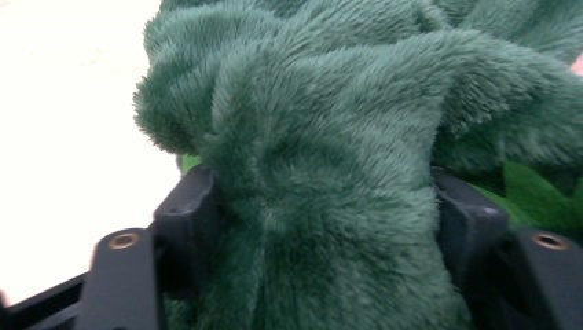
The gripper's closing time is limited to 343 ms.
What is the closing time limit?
The closing time limit is 343 ms.
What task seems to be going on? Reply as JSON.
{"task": "gripping or handling a soft plush item"}
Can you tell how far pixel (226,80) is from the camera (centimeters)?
8.5 centimeters
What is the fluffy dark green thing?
It looks like a soft, plush item made of fuzzy fabric.
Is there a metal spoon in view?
No, there isn't one.
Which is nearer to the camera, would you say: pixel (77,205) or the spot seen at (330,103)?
The spot seen at (330,103)
